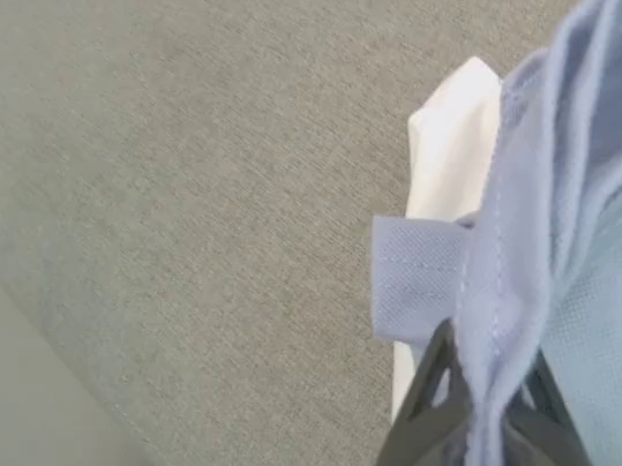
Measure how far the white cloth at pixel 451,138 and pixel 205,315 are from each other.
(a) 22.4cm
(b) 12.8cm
b

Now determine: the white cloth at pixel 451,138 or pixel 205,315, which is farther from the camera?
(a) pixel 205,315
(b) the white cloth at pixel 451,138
a

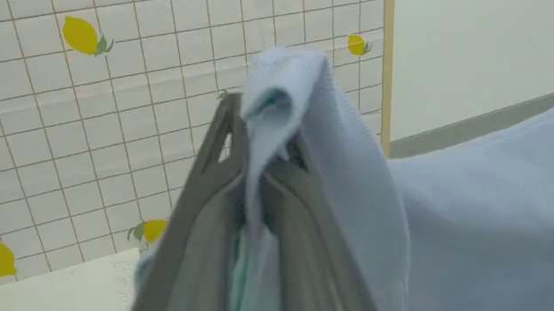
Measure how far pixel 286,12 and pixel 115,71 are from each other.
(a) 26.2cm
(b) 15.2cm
a

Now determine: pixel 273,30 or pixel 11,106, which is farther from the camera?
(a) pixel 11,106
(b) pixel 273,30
b

